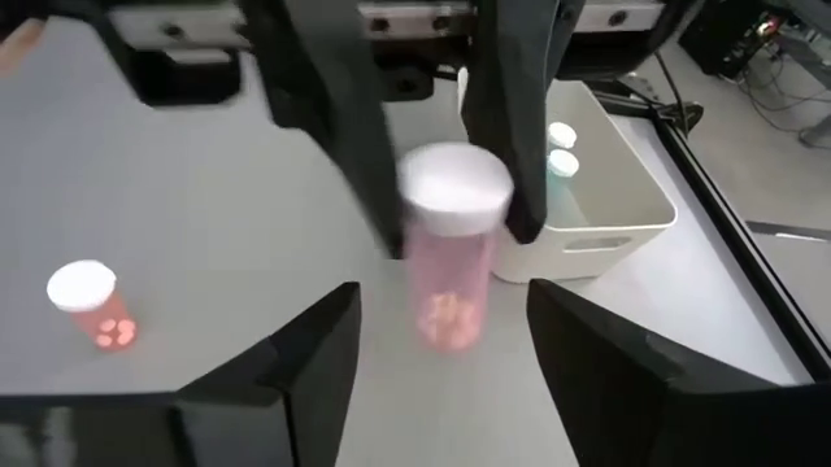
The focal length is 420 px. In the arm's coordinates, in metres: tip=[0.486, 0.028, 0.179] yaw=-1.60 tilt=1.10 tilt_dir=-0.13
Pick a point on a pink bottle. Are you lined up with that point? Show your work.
Pink bottle: pixel (452, 247)
Where the gripper would land if it went straight down: (452, 301)
Gap right in the picture ≈ -0.004 m
Gap up in the picture ≈ 0.005 m
Picture right, in the arm's axes = (cos(yaw), sin(yaw)) = (cos(-1.60), sin(-1.60)) = (-0.029, -1.000)
Picture up, in the arm's axes = (-sin(yaw), cos(yaw)) = (1.000, -0.029)
Move = gap right × picture right + gap up × picture up = -0.004 × (-0.029, -1.000) + 0.005 × (1.000, -0.029) = (0.005, 0.004) m
New position = tip + move = (0.486, 0.028) + (0.005, 0.004) = (0.491, 0.032) m
Length of the move = √(0.005² + 0.004²) = 0.006 m
Lined up (within 0.02 m)? 0.006 < 0.02, so yes
